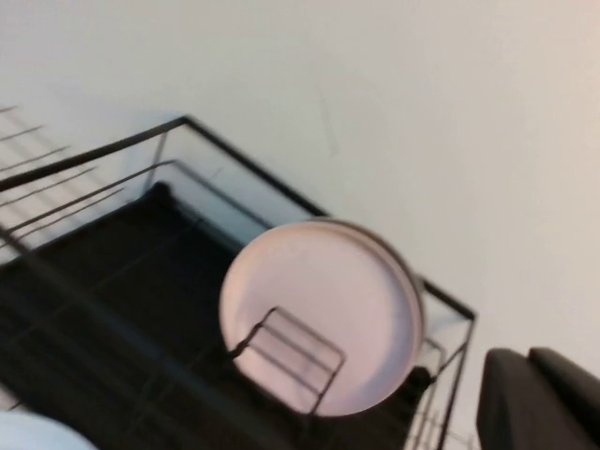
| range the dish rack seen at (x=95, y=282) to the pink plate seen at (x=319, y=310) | 22.8 cm |
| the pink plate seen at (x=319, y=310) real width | 18.1 cm |
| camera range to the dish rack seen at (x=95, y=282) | 56.4 cm |
